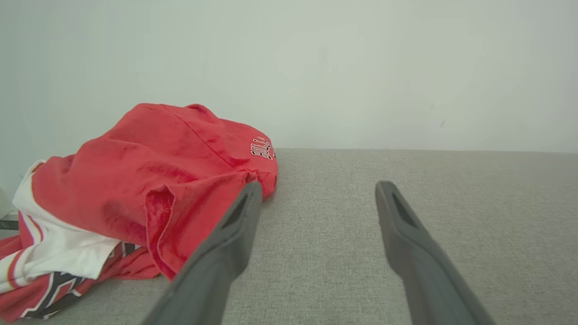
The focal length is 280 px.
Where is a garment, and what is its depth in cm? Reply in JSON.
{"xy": [123, 202], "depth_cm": 20.3}
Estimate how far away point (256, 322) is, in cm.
20.8
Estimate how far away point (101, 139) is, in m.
0.223
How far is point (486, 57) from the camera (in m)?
0.563
